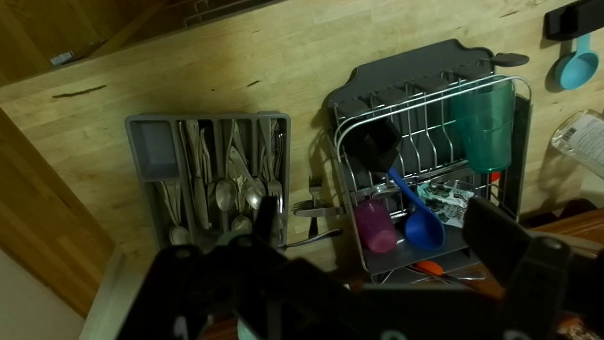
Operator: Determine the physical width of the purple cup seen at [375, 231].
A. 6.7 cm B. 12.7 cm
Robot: A
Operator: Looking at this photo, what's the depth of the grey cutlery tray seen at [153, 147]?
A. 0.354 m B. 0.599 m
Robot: B
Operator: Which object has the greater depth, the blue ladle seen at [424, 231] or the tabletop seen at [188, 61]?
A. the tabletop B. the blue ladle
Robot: B
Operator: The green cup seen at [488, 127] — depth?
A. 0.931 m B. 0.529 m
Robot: B
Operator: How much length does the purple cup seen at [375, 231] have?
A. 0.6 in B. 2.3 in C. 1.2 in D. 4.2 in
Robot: D
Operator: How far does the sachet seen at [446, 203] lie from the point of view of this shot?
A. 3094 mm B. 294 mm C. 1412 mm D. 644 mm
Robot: D
